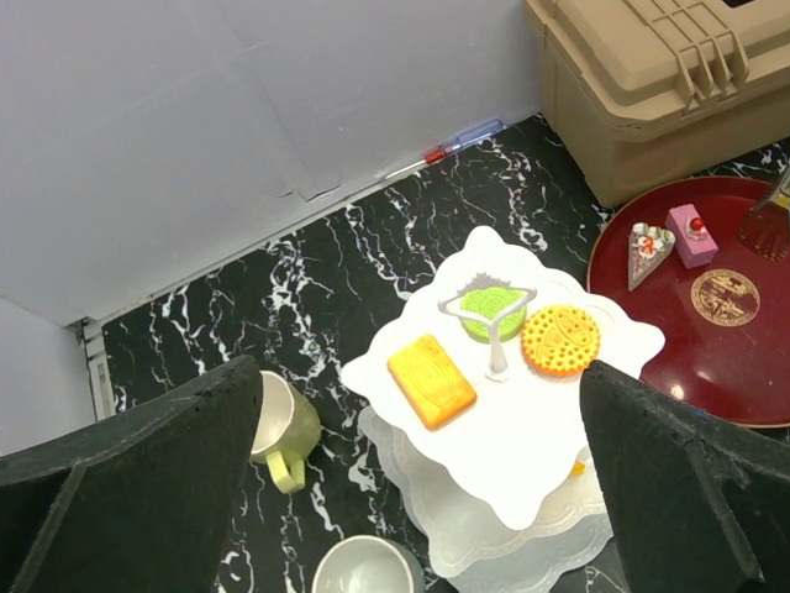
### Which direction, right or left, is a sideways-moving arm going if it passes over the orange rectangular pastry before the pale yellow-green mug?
left

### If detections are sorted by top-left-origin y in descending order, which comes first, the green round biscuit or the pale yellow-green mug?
the pale yellow-green mug

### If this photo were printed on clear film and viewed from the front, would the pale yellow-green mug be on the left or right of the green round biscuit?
left

